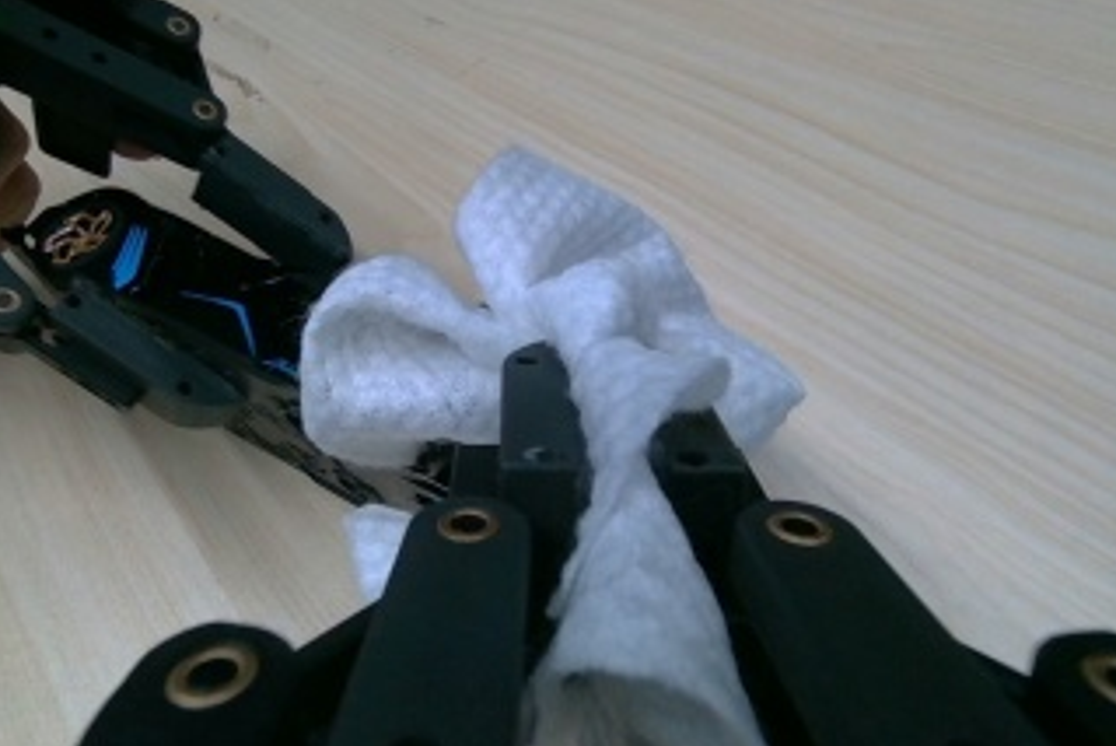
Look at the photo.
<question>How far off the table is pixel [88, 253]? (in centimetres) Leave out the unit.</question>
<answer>6.3</answer>
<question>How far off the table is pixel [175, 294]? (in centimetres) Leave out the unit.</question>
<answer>5.4</answer>
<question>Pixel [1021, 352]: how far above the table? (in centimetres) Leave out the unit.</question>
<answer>0.0</answer>
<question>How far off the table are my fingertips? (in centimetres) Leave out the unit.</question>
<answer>7.0</answer>
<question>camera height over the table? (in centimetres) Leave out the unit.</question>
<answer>16.1</answer>
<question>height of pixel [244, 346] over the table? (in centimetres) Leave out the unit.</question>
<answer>4.5</answer>
